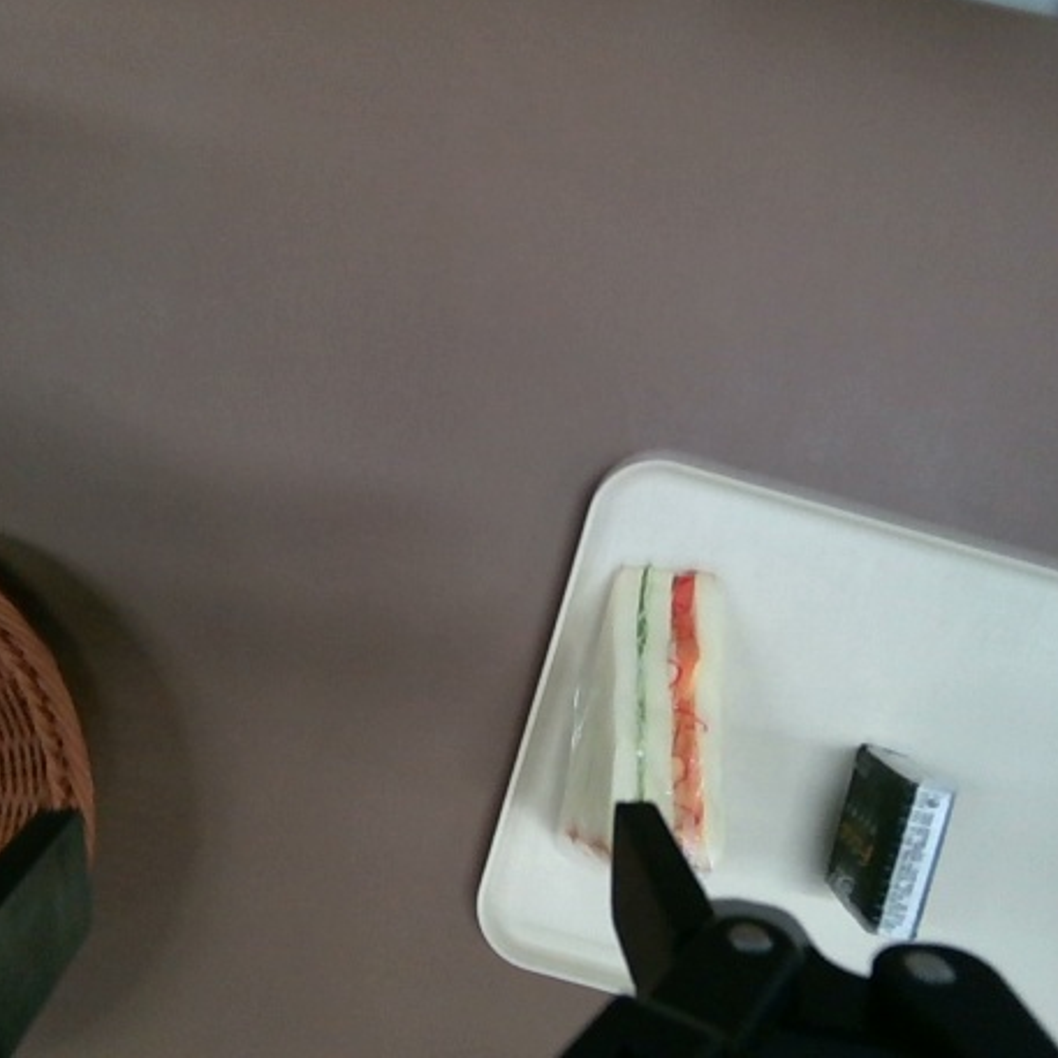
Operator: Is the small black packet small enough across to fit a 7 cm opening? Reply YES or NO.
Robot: YES
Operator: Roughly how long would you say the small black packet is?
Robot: 7.8 cm
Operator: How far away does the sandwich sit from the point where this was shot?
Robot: 38.3 cm
